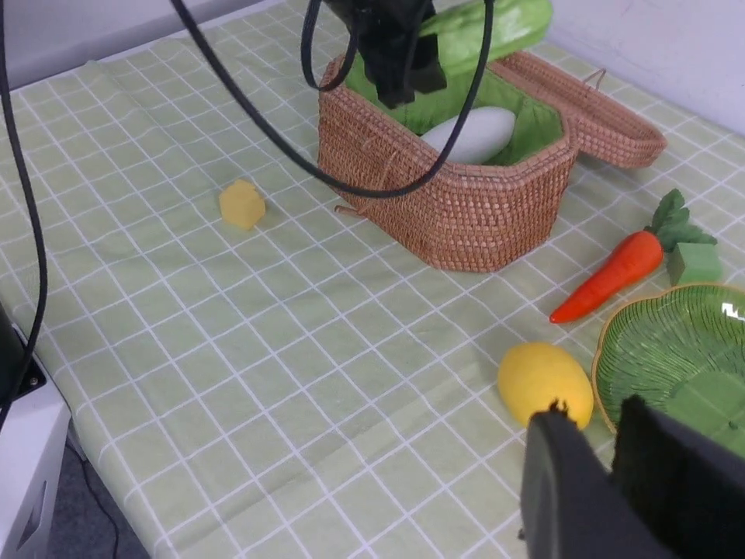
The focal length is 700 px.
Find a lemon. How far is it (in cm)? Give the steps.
Pixel: (545, 383)
Endpoints: (497, 383), (590, 385)
Apparent size = sqrt((590 - 497)^2 + (385 - 383)^2) = 93 px
Real size ≈ 7.2 cm
Distance from the camera = focal length * real size / apparent size = 700 * 7.2 / 93 = 54.2 cm
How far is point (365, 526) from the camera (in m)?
0.535
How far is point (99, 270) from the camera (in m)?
0.722
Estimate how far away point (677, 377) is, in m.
0.623
